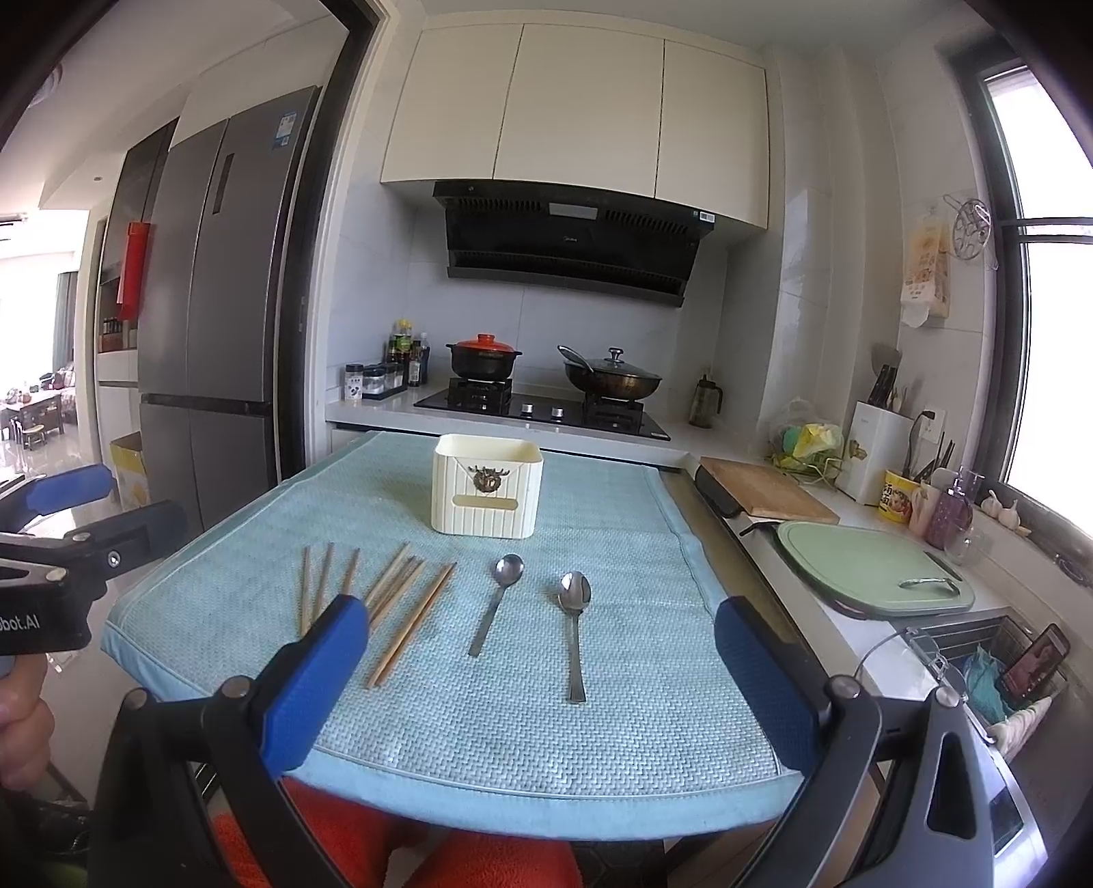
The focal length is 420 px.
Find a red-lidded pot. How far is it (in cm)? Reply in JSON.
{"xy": [483, 359], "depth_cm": 126.8}
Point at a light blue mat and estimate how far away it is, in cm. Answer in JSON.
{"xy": [615, 724], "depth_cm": 32.3}
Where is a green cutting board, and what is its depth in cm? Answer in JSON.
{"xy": [874, 567], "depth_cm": 48.2}
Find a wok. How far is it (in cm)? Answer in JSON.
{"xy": [611, 380], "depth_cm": 120.0}
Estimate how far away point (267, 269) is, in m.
0.92
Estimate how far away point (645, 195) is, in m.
1.03
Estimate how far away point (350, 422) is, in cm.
110.8
